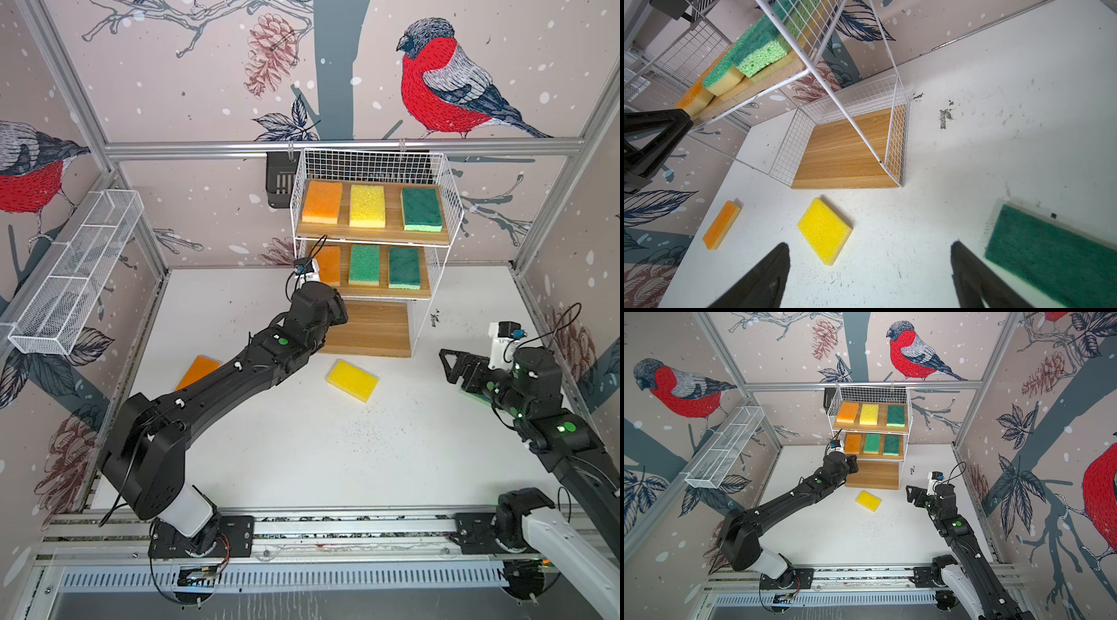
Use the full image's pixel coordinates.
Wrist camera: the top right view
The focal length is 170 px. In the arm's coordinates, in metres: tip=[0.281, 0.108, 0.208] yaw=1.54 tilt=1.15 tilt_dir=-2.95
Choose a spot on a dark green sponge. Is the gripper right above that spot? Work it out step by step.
Dark green sponge: pixel (1051, 256)
Going straight down, the gripper lands at: (932, 271)
Error right in the image ~ 0.129 m
Error up in the image ~ 0.007 m
Image right, in the arm's axes = (cos(yaw), sin(yaw)) = (cos(1.54), sin(1.54)) = (0.031, 1.000)
Image up, in the arm's axes = (-sin(yaw), cos(yaw)) = (-1.000, 0.031)
Move = error right * image right + error up * image up = 0.129 * (0.031, 1.000) + 0.007 * (-1.000, 0.031) = (-0.003, 0.129) m
Target = tip + move = (0.281, 0.108) + (-0.003, 0.129) = (0.278, 0.237) m
Length of the move = sqrt((-0.003)**2 + 0.129**2) = 0.129 m
Lined up (within 0.02 m)? 0.129 >= 0.02, so no
